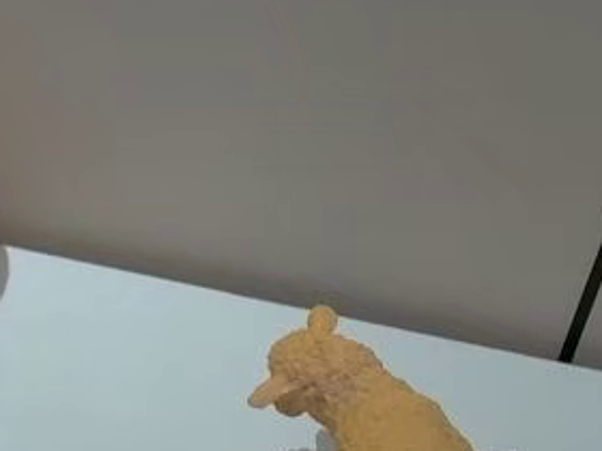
**Question:** Need to know if point (317,355) is further from the camera than point (181,207). (yes/no)
**Answer:** No.

**Question:** Could you estimate how far point (299,351) is from the camera? No need to be exact.
**Answer:** 7 inches.

**Question:** What is the distance between the camera and point (452,374)? No need to be exact.
**Answer:** 9 inches.

**Question:** Report the depth value at point (394,293). No need to be exact.
**Answer:** 11 inches.

